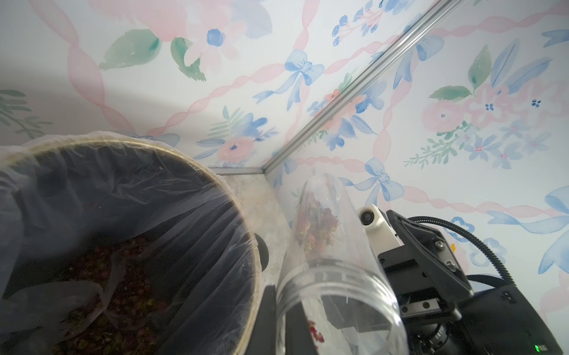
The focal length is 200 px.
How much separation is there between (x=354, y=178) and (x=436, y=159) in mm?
232

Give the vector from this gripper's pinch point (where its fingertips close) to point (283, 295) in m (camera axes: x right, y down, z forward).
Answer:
(0.001, -0.005, -0.012)

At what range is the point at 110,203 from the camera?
0.25 m

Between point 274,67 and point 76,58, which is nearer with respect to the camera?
point 76,58

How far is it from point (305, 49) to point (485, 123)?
493 millimetres

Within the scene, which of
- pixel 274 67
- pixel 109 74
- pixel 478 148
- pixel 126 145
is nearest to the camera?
pixel 126 145

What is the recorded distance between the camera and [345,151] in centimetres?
70.8

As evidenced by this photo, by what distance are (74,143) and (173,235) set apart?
170 millimetres

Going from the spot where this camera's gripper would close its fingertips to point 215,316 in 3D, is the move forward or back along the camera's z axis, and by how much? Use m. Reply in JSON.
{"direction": "forward", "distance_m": 0.132}

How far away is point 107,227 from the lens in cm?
28.1

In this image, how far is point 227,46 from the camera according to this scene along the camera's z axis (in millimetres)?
353

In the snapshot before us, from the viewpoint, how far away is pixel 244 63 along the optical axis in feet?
1.31

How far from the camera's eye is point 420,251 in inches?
5.97

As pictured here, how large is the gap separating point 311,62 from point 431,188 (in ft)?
1.55

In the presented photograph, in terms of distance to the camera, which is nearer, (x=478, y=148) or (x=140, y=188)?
(x=140, y=188)

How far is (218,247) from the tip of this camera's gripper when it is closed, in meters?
0.19

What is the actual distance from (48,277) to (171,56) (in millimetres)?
338

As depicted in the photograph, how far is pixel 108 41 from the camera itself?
265 mm

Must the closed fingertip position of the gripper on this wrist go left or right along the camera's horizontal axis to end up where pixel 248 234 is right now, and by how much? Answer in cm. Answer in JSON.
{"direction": "left", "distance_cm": 4.0}

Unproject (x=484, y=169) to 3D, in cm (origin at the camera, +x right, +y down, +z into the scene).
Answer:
(52.7, -2.9, 51.2)

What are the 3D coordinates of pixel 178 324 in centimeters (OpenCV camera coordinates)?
(-13.8, 18.1, 26.8)

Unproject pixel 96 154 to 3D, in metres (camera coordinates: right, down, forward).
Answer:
(-0.170, -0.023, 0.184)

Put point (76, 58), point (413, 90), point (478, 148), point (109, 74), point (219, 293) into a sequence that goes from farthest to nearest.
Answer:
point (413, 90) > point (478, 148) > point (109, 74) > point (76, 58) > point (219, 293)

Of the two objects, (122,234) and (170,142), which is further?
(170,142)

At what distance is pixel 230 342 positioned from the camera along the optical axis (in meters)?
0.17

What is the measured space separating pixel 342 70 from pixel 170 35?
458 millimetres

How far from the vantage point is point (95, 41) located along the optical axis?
258mm
